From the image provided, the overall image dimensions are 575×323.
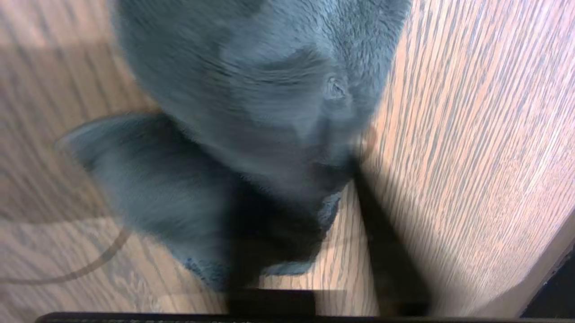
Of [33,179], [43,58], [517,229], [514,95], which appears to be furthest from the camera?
[517,229]

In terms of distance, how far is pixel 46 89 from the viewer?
0.389 ft

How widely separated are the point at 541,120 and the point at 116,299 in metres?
0.308

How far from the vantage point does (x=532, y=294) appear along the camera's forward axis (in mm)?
319

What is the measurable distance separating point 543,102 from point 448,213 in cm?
9.5

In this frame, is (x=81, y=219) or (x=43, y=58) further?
(x=81, y=219)

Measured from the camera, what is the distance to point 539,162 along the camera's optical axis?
20.3 cm

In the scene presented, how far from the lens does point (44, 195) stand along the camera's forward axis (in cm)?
14.5

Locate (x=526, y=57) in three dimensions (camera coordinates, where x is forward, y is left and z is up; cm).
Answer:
(15.5, -13.2, 5.5)

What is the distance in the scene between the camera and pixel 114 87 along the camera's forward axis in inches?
4.85

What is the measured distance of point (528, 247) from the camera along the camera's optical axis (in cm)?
26.4

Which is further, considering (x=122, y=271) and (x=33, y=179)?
(x=122, y=271)

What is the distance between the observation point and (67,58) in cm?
11.4

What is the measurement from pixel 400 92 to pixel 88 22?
143 mm

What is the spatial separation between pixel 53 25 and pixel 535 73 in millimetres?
236

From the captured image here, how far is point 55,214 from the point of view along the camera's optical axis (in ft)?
0.498

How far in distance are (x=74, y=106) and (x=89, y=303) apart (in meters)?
0.148

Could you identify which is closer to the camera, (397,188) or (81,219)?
(81,219)

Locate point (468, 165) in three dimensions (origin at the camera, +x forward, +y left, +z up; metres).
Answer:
(0.193, -0.125, -0.006)

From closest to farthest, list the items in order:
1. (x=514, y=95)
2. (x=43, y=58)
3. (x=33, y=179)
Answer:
(x=43, y=58), (x=33, y=179), (x=514, y=95)

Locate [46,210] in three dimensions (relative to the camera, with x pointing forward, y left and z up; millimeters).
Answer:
(150, 125, -28)

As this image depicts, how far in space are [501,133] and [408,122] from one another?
0.071 metres

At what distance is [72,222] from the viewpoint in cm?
15.7
